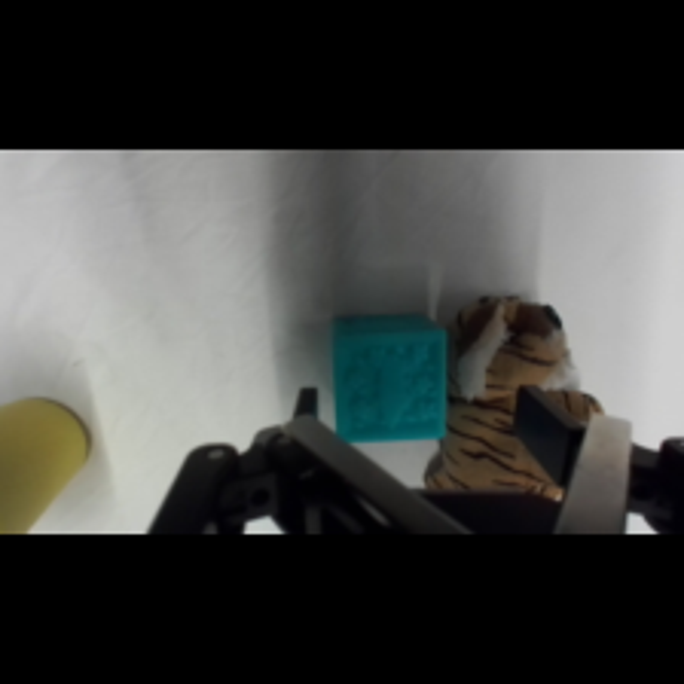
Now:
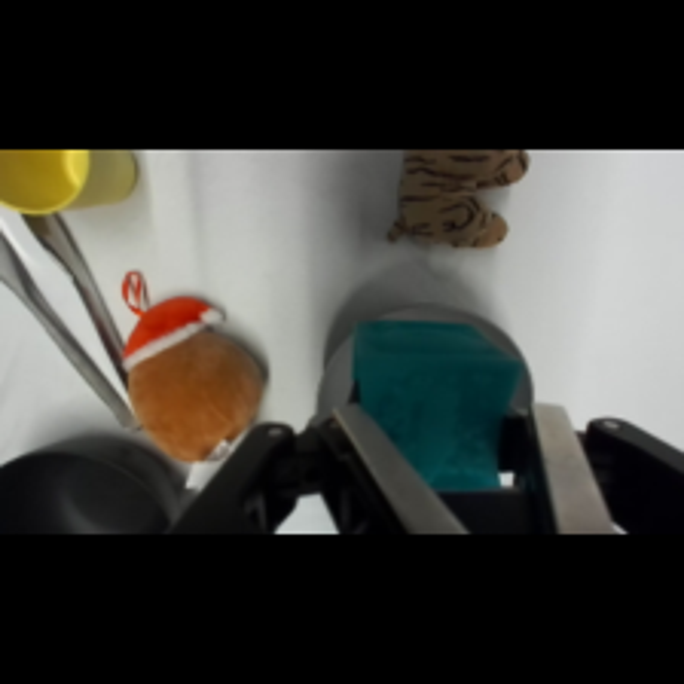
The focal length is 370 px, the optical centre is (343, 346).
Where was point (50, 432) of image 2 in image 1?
out of view
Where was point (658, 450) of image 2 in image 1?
on the gripper
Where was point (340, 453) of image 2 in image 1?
on the gripper
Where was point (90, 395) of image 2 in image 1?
out of view
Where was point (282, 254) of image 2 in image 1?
hidden
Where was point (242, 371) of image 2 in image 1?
out of view
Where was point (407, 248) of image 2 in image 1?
hidden
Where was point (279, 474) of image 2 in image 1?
on the gripper
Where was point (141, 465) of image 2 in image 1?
out of view
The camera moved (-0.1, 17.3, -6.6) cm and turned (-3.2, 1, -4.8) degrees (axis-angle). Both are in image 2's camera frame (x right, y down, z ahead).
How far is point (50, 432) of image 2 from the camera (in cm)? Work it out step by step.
Match in image 1: out of view, so can't triangulate
Depth by eye ≈ 35.4 cm
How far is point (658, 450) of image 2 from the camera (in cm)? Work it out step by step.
Match in image 1: it moves with the camera, so can't triangulate
Depth by eye ≈ 9.7 cm
